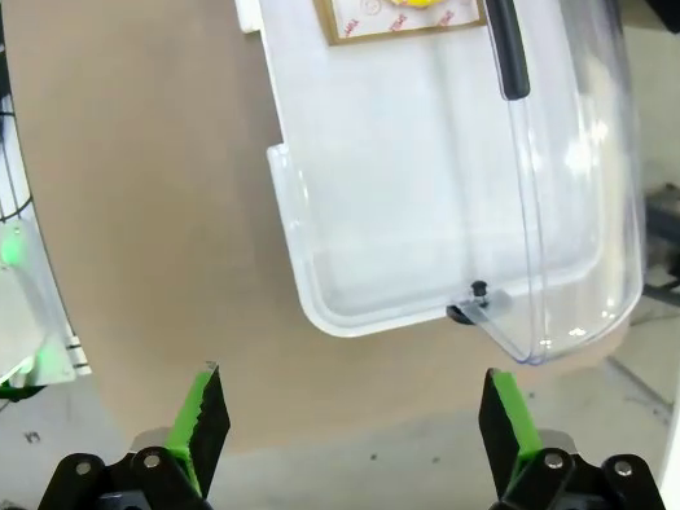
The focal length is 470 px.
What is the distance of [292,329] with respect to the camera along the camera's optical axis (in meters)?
0.44

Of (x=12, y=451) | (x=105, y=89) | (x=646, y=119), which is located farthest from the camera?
(x=12, y=451)

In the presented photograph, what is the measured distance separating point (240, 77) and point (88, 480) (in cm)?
36.2

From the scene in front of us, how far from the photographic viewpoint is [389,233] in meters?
0.42

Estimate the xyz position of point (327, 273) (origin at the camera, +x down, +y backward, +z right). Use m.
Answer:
(0.017, -0.421, -0.012)

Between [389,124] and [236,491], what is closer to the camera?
[389,124]

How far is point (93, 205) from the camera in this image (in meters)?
0.40

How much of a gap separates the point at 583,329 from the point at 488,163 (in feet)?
0.63

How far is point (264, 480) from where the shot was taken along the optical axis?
1.55 meters

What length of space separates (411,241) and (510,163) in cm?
12.0

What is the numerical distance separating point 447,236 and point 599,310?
17.7 cm

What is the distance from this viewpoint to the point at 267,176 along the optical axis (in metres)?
0.40

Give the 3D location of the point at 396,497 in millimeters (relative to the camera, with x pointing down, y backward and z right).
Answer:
(918, -1610, 219)

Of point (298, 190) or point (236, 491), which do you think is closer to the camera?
point (298, 190)

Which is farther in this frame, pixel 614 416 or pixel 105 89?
pixel 614 416

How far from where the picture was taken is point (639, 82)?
1.31m

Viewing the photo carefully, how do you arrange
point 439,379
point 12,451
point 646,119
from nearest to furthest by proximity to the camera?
point 439,379, point 646,119, point 12,451

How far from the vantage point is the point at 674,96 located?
52.21 inches

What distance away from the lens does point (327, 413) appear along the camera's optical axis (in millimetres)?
469

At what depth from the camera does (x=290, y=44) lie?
37.0 cm

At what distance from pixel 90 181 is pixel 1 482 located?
6.464 feet

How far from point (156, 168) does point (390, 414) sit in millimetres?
338

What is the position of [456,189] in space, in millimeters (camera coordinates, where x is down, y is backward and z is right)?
(-59, -415, 106)
